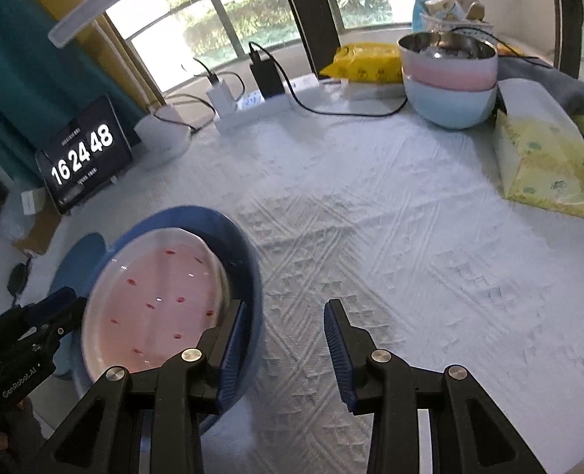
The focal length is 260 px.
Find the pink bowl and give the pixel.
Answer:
[156,299]

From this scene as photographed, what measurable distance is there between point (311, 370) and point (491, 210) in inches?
7.97

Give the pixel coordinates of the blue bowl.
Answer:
[245,257]

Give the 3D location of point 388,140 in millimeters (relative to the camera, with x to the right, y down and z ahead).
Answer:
(112, -111, 275)

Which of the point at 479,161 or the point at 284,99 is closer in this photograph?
the point at 479,161

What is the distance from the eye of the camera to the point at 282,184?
284 mm

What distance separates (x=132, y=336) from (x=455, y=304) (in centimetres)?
22.7

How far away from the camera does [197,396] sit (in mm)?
63

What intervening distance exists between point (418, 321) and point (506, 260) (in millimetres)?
92

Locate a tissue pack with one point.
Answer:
(543, 163)

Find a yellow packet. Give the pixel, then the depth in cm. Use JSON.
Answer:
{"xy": [368, 63], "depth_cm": 30.5}

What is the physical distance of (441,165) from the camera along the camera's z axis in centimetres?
23.0

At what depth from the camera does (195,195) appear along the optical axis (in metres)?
0.324

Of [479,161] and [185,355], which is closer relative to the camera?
[185,355]

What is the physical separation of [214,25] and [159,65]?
20.73 inches

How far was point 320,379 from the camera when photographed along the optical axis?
0.523 ft

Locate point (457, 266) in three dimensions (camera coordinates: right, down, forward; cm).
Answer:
(12.7, 2.2, 17.1)

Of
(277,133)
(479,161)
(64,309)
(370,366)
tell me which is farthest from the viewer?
(277,133)

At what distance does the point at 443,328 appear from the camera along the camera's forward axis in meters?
0.151

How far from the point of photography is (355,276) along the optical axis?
0.196 m

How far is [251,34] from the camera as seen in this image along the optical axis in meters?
1.448
